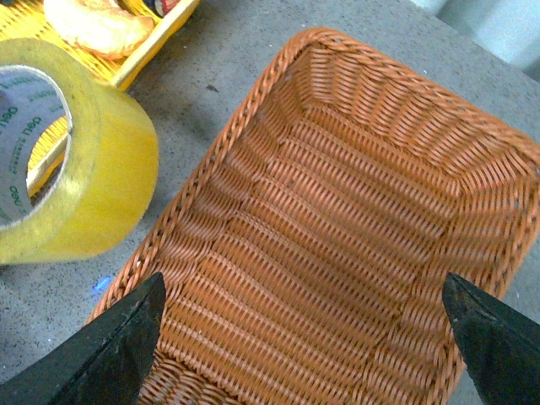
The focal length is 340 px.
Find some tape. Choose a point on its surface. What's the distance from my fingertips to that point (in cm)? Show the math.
Where the fingertips would meet: pixel (296, 282), depth ≈ 10.0 cm
Tape: pixel (98, 196), depth ≈ 15.2 cm
Forward = object depth - fingertip depth = 15.2 - 10.0 = 5.2 cm
Right of the fingertips ≈ -8.6 cm
Down from the fingertips ≈ -2.7 cm
Straight-line distance = sqrt(forward^2 + right^2 + down^2) = sqrt(5.2^2 + (-8.6)^2 + (-2.7)^2) = 10.4 cm
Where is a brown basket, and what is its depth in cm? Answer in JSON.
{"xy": [355, 183], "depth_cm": 30.4}
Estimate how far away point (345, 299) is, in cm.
28.8
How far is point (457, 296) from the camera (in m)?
0.09
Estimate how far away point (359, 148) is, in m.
0.31
